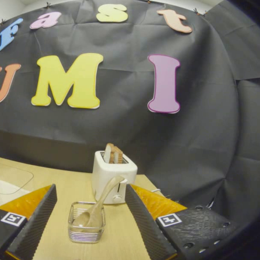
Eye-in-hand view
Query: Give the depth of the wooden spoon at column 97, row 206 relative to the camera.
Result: 25.7 cm.
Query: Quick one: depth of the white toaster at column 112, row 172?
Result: 37.4 cm.
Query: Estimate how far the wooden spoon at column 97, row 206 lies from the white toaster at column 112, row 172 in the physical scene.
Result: 12.9 cm.
